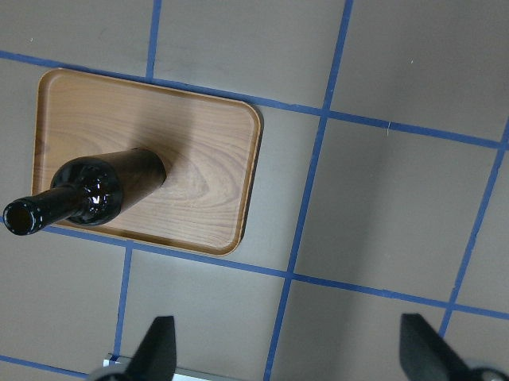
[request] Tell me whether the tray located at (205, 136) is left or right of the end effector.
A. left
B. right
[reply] A.
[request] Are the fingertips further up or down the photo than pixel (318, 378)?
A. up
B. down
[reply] A.
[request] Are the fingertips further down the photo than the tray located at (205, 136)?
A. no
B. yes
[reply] B.
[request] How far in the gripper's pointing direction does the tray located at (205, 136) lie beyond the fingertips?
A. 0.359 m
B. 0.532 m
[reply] A.
